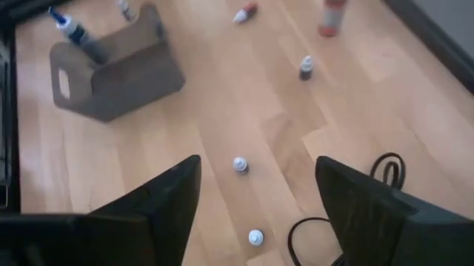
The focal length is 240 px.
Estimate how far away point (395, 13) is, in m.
0.400
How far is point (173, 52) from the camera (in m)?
0.458
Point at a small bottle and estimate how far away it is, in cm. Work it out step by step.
Pixel: (306, 63)
Endpoints: (306, 56), (306, 80)
Apparent span = 80 - 56 = 24 px
Physical span: about 3.9 cm
Depth = focal length * physical span / apparent span = 240 * 3.9 / 24 = 39.0 cm
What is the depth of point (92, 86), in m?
0.463
